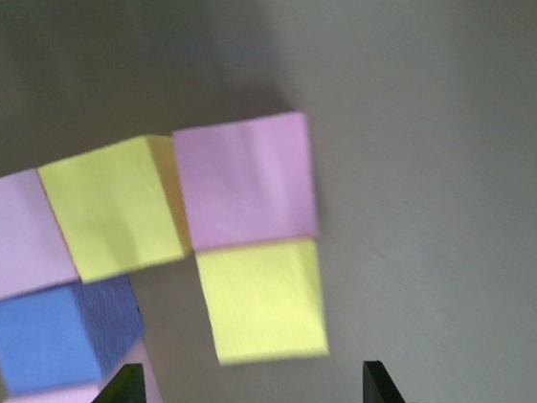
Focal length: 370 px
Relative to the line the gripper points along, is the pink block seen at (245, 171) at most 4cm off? no
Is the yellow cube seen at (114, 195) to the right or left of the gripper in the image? left
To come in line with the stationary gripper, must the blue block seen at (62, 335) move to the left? no
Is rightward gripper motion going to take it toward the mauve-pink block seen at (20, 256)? no
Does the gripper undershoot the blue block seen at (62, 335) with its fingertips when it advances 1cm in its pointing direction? yes
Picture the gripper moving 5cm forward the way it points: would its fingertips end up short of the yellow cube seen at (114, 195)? no
